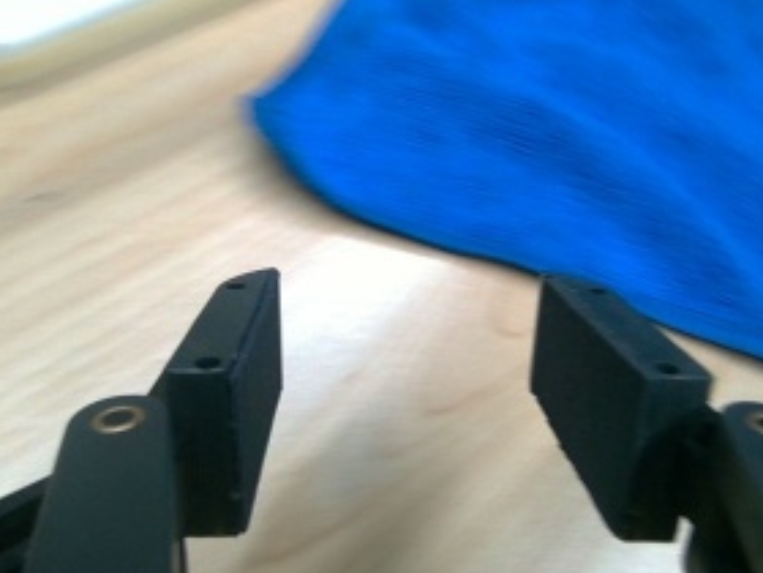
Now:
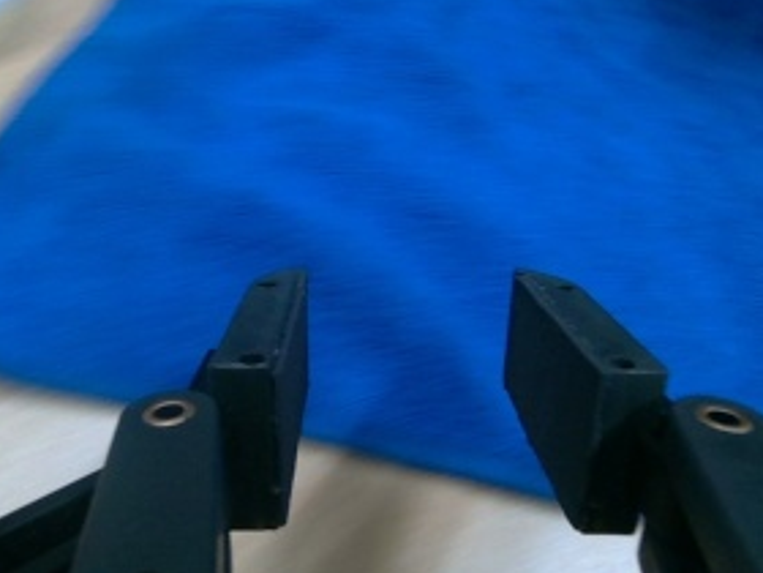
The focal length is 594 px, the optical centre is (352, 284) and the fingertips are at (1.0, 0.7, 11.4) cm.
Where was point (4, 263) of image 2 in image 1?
[343, 131]
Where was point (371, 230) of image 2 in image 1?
[638, 148]
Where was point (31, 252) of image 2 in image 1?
[360, 126]
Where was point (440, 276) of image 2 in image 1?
[702, 193]
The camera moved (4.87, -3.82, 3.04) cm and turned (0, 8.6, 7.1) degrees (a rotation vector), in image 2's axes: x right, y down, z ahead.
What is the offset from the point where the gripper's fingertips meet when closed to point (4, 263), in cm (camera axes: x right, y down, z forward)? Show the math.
Same point in image 1: (343, 131)
Lens distortion: small
With the camera's turn undone = (343, 131) rotated by (0, -8.6, -7.1) degrees = (234, 136)
Parallax in x = 234 - 4 = 230 px
Pixels from centre = 234 - 352 = -118 px
Depth = (focal length · move right - pixels from centre · move ahead) / parallax = (594 · 4.87 - (-118) · 3.04) / 230 = (2892.78 - (-358.72)) / 230 = 3251.5 / 230 = 14.1 cm
Right of the camera = (x - centre x) · depth / focal length = (4 - 352) · 14.1 / 594 = -8.3 cm
Down from the camera = (y - centre y) · depth / focal length = (263 - 284) · 14.1 / 594 = -0.5 cm
From the fingertips = (right, down, depth) - fingertips = (-8.3, -0.5, 14.1) - (1.0, 0.7, 11.4) = (-9.3, -1.2, 2.7) cm
If I closed now, would that point be between the fingertips? no
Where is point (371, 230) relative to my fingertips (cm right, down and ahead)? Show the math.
Same point in image 1: (638, 148)
Lens distortion: small
With the camera's turn undone = (638, 148) rotated by (0, -8.6, -7.1) degrees = (518, 128)
Parallax in x = 518 - 371 = 147 px
Pixels from centre = 518 - 352 = 166 px
Depth = (focal length · move right - pixels from centre · move ahead) / parallax = (594 · 4.87 - 166 · 3.04) / 147 = (2892.78 - 504.64) / 147 = 2388.14 / 147 = 16.2 cm
Right of the camera = (x - centre x) · depth / focal length = (371 - 352) · 16.2 / 594 = 0.5 cm
Down from the camera = (y - centre y) · depth / focal length = (230 - 284) · 16.2 / 594 = -1.5 cm
From the fingertips = (right, down, depth) - fingertips = (0.5, -1.5, 16.2) - (1.0, 0.7, 11.4) = (-0.5, -2.2, 4.8) cm
If I closed now, would that point be between the fingertips? no
